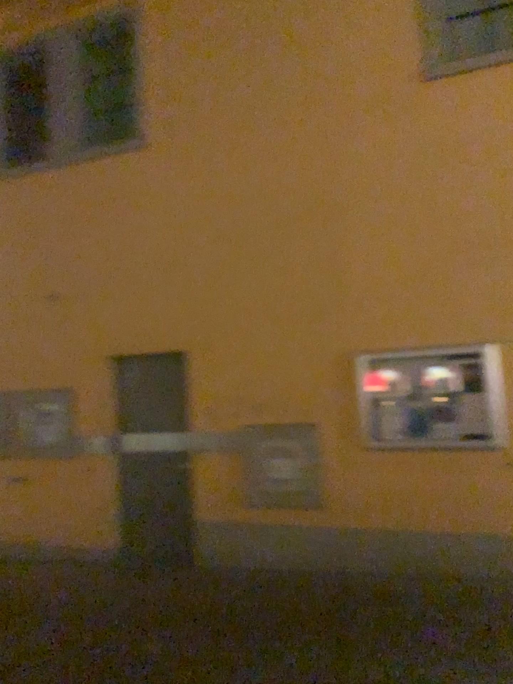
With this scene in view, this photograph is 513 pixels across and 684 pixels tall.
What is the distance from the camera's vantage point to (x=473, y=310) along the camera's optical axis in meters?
4.59

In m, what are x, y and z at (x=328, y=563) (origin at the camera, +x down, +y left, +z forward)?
(1.93, -0.62, 4.86)

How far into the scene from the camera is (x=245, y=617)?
407 centimetres

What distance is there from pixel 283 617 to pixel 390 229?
3104 millimetres

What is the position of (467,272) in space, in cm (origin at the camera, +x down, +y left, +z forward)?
(-49, -169, 461)

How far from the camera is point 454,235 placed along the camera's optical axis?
4.66m

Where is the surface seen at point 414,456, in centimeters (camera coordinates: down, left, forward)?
(98, -128, 466)

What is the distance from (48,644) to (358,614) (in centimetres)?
209

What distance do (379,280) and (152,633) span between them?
3169mm

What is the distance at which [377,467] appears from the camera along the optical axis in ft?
15.6

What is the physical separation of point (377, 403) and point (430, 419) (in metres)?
0.44

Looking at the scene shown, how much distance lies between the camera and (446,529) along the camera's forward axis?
4.53 m

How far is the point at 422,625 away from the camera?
3.69 m

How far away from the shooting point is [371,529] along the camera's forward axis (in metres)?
4.77

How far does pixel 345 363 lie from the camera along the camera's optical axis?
4.91m

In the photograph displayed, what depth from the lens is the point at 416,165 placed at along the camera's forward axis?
482 cm
